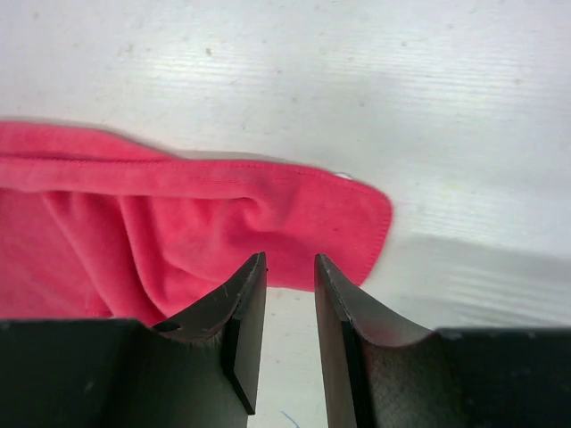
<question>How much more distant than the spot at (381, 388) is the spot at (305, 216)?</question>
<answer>20.3 cm.</answer>
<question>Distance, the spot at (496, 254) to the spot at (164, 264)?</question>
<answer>25.4 cm.</answer>
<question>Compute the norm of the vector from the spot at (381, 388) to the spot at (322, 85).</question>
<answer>20.6 cm.</answer>
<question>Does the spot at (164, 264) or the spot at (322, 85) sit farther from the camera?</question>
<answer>The spot at (164, 264).</answer>
